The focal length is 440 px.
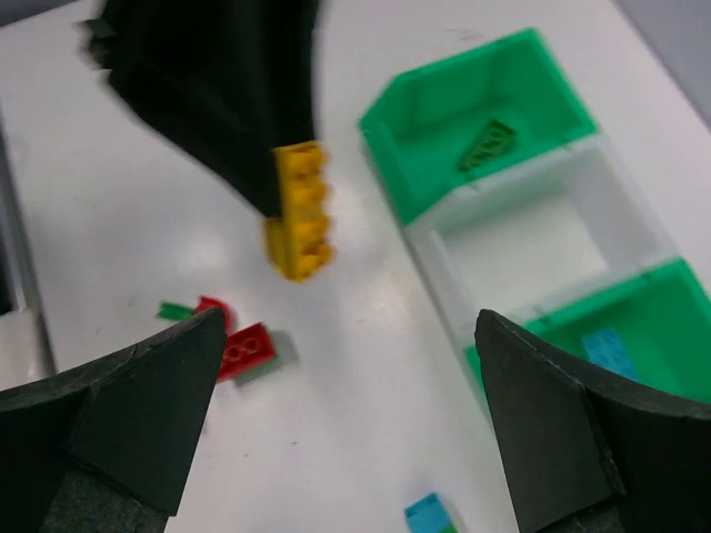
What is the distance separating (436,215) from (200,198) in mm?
244

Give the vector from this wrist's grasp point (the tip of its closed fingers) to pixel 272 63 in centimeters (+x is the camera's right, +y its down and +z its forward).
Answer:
(-3.7, -11.0, 4.9)

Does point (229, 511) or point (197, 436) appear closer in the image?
point (197, 436)

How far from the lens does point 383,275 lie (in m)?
0.422

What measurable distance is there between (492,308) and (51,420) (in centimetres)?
37.9

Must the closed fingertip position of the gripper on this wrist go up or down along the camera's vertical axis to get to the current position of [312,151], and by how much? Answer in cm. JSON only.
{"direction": "up", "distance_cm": 7.1}

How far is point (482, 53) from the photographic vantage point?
1.359 ft

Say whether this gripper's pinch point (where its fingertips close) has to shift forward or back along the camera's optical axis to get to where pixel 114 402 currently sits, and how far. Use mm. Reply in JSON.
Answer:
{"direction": "back", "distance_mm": 64}

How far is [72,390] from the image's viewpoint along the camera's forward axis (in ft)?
0.256

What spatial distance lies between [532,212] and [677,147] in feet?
0.558

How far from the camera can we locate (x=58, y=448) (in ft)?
0.229

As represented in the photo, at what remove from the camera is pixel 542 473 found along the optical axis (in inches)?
3.66

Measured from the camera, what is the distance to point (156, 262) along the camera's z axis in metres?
0.436

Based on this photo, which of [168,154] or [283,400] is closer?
[283,400]

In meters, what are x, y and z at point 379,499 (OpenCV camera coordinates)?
(0.013, 0.200, 0.369)

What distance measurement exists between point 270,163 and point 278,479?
0.968ft

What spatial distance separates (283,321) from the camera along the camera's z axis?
41.4 cm

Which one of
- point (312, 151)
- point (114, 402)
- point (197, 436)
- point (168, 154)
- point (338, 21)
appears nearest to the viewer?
point (114, 402)

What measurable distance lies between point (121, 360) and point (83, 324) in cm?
39.4

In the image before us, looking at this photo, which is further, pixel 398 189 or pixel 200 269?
pixel 200 269

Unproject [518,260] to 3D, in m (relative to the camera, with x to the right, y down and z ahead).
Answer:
(0.148, -0.004, 0.419)

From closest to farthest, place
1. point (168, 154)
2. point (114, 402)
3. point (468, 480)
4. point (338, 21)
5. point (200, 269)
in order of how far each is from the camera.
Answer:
1. point (114, 402)
2. point (468, 480)
3. point (200, 269)
4. point (168, 154)
5. point (338, 21)

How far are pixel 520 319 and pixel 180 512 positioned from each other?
33.0 cm

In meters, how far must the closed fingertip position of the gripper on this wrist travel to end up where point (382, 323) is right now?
0.264

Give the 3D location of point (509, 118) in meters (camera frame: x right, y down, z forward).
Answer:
(0.151, -0.152, 0.453)

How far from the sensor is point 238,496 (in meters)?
0.373

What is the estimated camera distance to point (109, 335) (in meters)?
0.417
